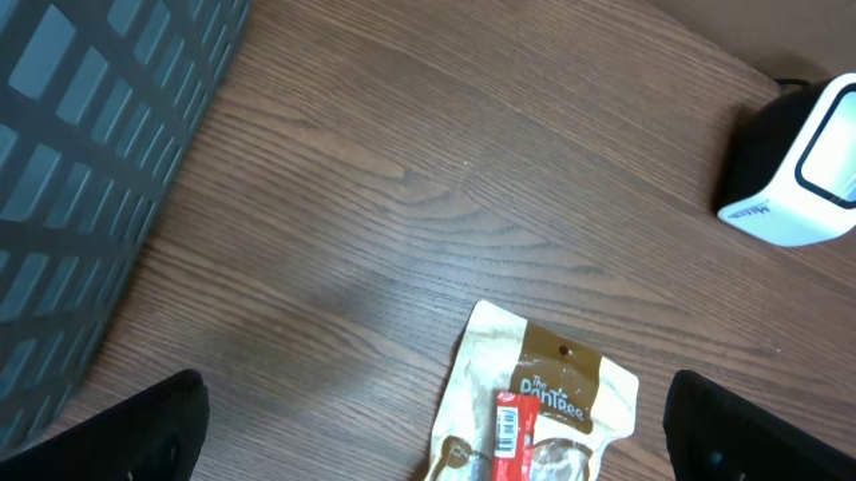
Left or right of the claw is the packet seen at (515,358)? right
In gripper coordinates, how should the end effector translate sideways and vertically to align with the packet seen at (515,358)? 6.4 centimetres right, 14.9 centimetres down
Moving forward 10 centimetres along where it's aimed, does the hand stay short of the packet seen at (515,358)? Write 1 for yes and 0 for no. 1
